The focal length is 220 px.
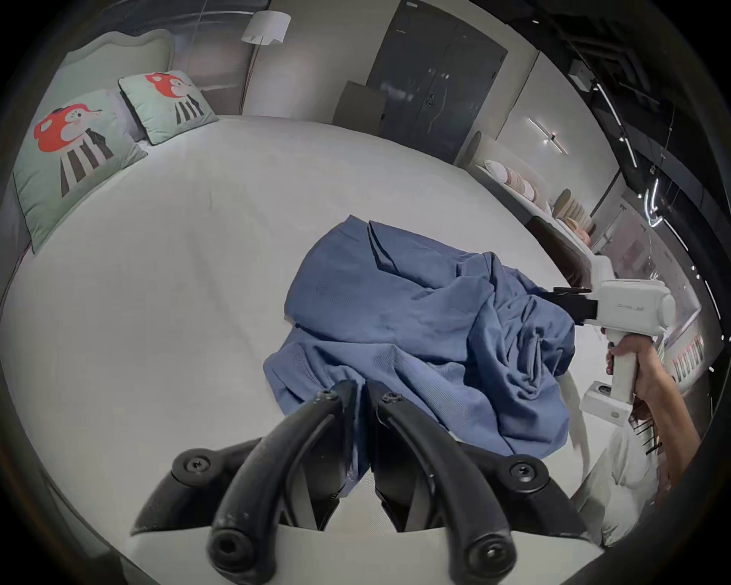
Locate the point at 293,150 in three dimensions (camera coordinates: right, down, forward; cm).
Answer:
(-19.1, -37.1, 46.9)

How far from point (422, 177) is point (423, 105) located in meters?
2.332

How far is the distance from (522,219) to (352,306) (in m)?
2.117

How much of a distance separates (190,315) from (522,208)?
7.568ft

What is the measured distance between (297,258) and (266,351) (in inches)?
4.35

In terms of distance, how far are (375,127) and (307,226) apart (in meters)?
1.718

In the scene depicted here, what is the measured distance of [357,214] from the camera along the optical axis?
12.68 inches

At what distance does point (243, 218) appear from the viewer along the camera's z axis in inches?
9.54

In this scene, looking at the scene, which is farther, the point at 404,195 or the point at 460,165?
the point at 460,165

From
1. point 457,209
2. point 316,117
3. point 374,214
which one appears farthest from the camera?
point 316,117

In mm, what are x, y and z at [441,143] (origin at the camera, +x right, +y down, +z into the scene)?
(983, -1953, 2309)

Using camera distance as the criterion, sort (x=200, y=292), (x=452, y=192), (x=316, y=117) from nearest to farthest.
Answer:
(x=200, y=292) < (x=452, y=192) < (x=316, y=117)

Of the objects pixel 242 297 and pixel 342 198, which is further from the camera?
pixel 342 198

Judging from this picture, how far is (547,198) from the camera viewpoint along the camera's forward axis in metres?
2.578

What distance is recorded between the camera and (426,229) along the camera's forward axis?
1.203 feet

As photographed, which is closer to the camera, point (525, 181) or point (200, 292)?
point (200, 292)

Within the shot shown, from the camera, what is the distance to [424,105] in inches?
74.95

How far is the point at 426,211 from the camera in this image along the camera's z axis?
1.396ft

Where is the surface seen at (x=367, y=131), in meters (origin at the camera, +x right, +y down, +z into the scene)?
(0.010, -1.309, 1.448)

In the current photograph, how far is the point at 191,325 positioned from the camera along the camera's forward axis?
140mm

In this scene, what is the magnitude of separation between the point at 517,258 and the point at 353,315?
19.02 inches

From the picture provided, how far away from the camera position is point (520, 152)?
2.263m

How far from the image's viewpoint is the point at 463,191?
0.698m
